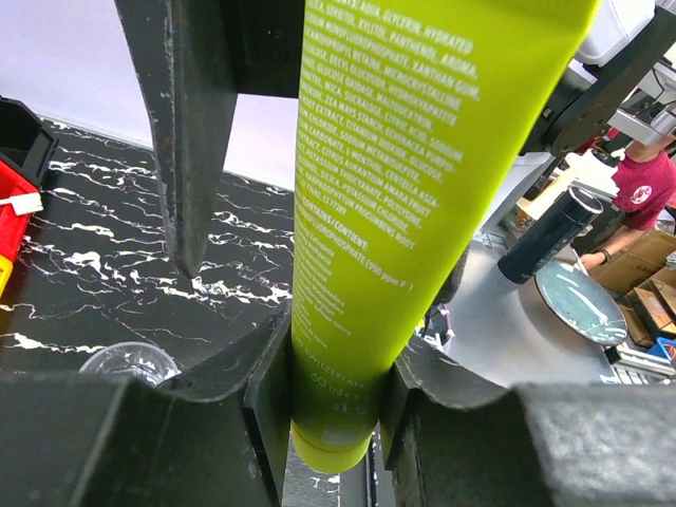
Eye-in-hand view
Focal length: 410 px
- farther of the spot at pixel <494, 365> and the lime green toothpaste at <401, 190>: the spot at pixel <494, 365>
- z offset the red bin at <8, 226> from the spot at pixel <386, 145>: 40 centimetres
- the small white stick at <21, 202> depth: 48 centimetres
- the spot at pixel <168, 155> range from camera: 11 centimetres
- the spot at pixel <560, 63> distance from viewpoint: 5 centimetres
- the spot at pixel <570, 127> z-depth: 35 centimetres
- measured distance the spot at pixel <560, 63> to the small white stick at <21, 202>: 59 centimetres
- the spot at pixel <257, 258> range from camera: 63 centimetres
